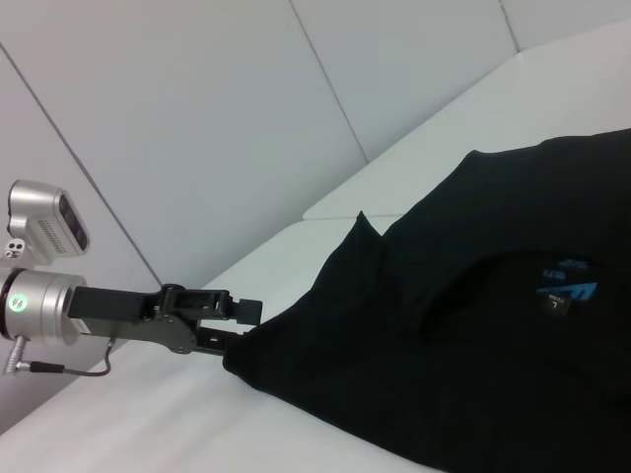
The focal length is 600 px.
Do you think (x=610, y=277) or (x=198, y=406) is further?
(x=198, y=406)

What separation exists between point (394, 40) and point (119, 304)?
28.65 inches

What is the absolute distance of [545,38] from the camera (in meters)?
1.103

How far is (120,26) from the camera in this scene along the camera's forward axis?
0.816 meters

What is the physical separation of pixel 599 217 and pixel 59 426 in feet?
1.834

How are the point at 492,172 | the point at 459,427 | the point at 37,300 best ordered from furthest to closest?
the point at 492,172 → the point at 37,300 → the point at 459,427

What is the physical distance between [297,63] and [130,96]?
266 mm

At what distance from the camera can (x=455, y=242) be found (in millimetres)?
551

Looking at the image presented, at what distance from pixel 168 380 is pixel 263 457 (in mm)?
228

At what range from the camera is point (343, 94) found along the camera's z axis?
992 mm

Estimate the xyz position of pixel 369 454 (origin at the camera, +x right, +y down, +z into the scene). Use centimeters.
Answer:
(2.8, 12.8, 35.4)

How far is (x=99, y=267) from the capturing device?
2.697 ft

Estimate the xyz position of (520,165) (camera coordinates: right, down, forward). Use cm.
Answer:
(21.4, -7.9, 64.7)

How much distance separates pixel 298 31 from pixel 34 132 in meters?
0.419

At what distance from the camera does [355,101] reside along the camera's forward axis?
1.004 m

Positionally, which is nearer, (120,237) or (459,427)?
(459,427)

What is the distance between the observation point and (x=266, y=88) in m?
0.925

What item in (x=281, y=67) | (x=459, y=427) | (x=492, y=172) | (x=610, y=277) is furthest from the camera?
(x=281, y=67)

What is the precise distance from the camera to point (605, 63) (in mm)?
830

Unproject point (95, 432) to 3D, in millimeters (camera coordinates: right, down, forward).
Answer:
(-217, 186, 578)

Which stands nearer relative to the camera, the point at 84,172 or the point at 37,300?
the point at 37,300

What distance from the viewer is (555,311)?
386mm

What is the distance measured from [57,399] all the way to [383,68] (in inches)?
27.92
